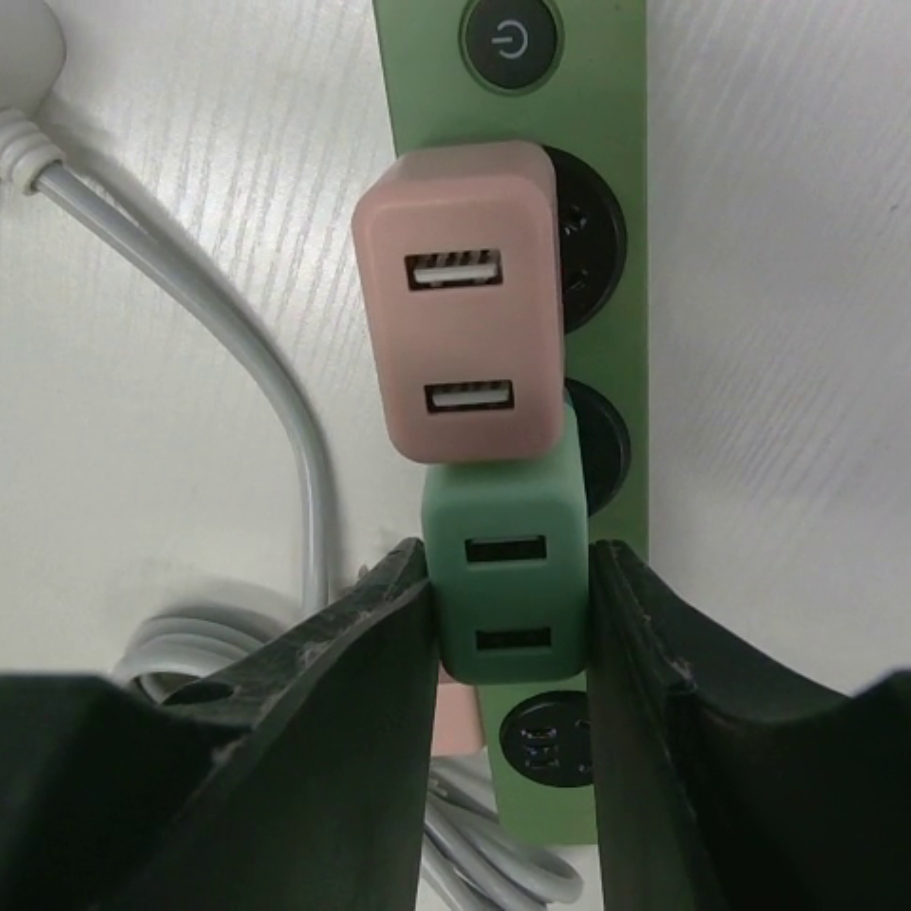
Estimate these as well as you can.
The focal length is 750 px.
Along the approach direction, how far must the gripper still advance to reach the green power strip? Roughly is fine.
0.05 metres
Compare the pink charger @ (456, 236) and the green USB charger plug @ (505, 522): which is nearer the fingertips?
the green USB charger plug
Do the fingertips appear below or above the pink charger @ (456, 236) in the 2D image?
below
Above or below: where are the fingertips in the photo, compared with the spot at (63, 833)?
above
